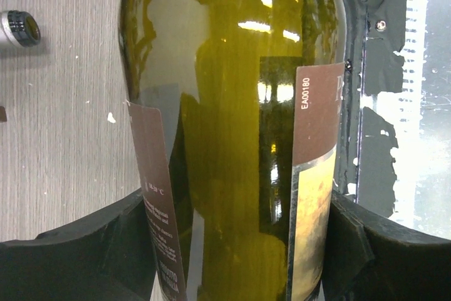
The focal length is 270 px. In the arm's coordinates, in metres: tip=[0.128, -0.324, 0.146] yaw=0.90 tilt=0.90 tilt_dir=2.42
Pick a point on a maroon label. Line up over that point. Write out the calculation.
Maroon label: at (145, 116)
Going straight down, the gripper lands at: (237, 184)
Error right in the image ≈ -0.030 m
Error up in the image ≈ 0.026 m
Image right, in the arm's axes = (cos(yaw), sin(yaw)) = (cos(0.90), sin(0.90)) = (0.622, 0.783)
Image up, in the arm's axes = (-sin(yaw), cos(yaw)) = (-0.783, 0.622)
Move = error right * image right + error up * image up = -0.030 * (0.622, 0.783) + 0.026 * (-0.783, 0.622) = (-0.039, -0.007) m
Goal = tip + move = (0.128, -0.324) + (-0.039, -0.007) = (0.089, -0.331) m
Distance to move = sqrt((-0.039)^2 + (-0.007)^2) = 0.040 m
Lined up before moving (within 0.02 m)? 0.040 >= 0.02, so no
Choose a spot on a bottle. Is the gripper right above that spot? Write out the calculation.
Bottle: at (233, 111)
Going straight down, the gripper lands at: (237, 184)
Error right in the image ≈ -0.006 m
Error up in the image ≈ 0.026 m
Image right, in the arm's axes = (cos(yaw), sin(yaw)) = (cos(0.90), sin(0.90)) = (0.622, 0.783)
Image up, in the arm's axes = (-sin(yaw), cos(yaw)) = (-0.783, 0.622)
Move = error right * image right + error up * image up = -0.006 * (0.622, 0.783) + 0.026 * (-0.783, 0.622) = (-0.024, 0.011) m
Goal = tip + move = (0.128, -0.324) + (-0.024, 0.011) = (0.104, -0.313) m
Distance to move = sqrt((-0.024)^2 + 0.011^2) = 0.026 m
Lined up (within 0.02 m)? 0.026 >= 0.02, so no
